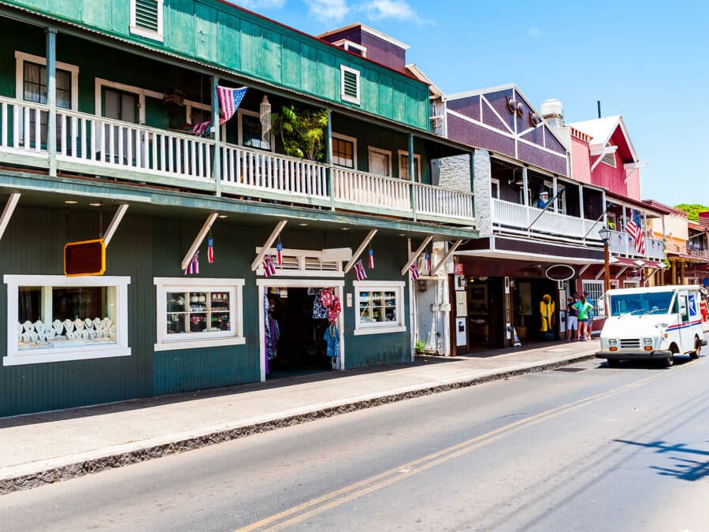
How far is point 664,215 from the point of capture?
4048 cm

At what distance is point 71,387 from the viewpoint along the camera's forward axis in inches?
447

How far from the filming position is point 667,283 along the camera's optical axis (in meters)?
41.3

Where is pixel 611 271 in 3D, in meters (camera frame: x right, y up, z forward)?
(12.15, -0.26, 30.60)

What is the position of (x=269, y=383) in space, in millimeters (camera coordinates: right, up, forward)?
(-1881, -2610, 14562)

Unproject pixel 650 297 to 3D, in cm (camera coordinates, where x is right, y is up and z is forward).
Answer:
(840, -89, 1837)

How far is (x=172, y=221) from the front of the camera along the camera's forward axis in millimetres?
13079

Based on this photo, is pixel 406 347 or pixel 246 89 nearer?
pixel 246 89

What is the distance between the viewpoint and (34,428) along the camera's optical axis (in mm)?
9682

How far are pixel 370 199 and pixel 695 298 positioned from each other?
36.4ft

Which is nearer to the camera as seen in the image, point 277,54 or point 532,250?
point 277,54

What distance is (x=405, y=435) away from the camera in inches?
366

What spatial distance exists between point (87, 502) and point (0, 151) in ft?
18.2

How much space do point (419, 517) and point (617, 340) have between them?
13.3m

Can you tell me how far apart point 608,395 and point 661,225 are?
35331 millimetres

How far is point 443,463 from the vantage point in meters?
7.53

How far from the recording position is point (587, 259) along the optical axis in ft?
84.3

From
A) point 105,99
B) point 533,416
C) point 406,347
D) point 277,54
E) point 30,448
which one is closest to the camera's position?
point 30,448

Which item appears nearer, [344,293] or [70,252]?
[70,252]

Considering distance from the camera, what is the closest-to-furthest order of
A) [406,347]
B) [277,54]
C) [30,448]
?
1. [30,448]
2. [277,54]
3. [406,347]

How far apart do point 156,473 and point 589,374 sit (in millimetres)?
11732

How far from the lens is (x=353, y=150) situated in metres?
17.7

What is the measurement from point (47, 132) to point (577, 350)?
56.9ft
